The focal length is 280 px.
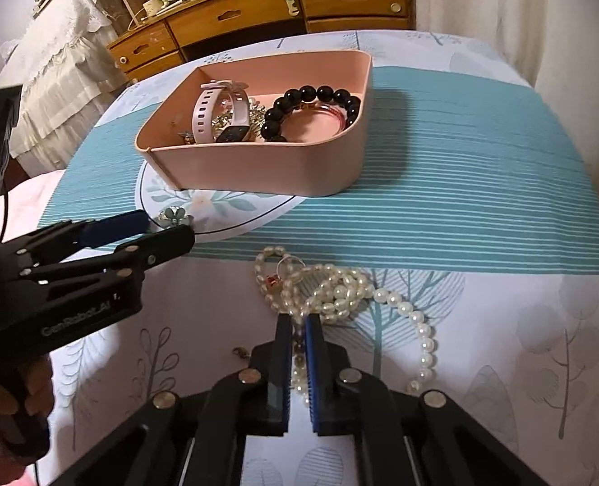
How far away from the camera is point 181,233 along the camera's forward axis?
0.516ft

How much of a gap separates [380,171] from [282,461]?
18.3 centimetres

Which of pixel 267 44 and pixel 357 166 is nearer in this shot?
pixel 357 166

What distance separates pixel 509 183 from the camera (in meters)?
0.151

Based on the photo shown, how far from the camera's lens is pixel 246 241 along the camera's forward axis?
0.171m

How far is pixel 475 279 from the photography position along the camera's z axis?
0.424 ft

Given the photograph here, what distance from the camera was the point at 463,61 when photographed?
0.235 meters

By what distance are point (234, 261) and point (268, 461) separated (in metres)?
0.118

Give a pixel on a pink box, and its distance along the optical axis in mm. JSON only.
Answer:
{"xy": [269, 169], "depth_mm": 162}

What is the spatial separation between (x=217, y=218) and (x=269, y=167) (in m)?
0.054

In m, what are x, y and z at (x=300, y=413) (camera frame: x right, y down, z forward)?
(0.001, 0.084, 0.117)

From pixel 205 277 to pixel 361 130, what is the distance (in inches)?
5.12

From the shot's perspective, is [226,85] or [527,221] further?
[226,85]

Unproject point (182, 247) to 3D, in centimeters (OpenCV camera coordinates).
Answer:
(-7.2, 0.3, 15.9)

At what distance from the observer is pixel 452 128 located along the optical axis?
184mm

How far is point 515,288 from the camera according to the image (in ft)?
0.393

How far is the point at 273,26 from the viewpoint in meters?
0.721

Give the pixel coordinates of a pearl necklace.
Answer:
[342,295]

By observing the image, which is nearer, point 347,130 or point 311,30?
point 347,130
